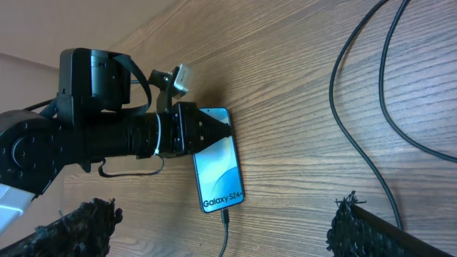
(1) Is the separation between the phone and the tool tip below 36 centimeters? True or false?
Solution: true
